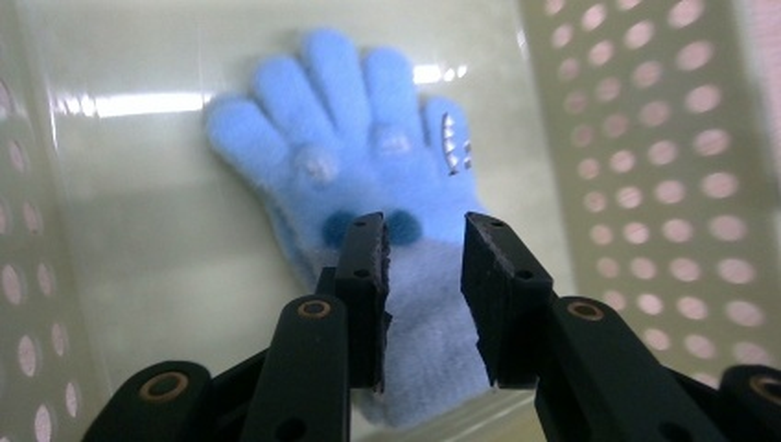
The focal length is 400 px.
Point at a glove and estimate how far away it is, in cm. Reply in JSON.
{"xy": [369, 185], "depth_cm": 12.9}
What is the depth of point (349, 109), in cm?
13.6
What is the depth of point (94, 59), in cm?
12.1
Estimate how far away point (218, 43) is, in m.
0.14
